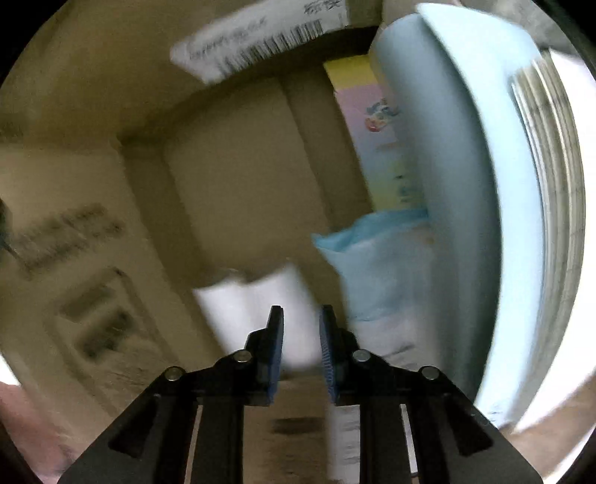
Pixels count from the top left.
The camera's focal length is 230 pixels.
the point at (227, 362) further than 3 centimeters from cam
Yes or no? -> yes
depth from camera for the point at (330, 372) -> 7.5 centimeters
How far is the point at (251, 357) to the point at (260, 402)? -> 1.8 centimeters
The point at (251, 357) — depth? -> 7.7 centimeters
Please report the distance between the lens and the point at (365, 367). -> 7.1 centimeters
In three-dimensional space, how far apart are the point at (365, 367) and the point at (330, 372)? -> 1.3 centimeters
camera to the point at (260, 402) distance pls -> 6.5 centimeters
